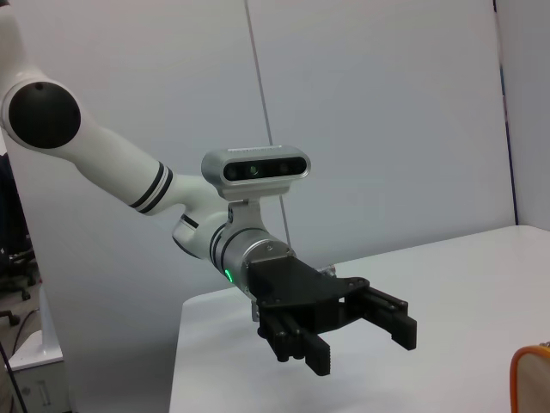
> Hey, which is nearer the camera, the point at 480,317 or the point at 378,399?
the point at 378,399
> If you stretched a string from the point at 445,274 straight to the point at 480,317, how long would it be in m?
~0.158 m
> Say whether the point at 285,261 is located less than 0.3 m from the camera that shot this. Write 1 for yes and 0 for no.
0
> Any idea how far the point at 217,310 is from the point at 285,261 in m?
~0.325 m
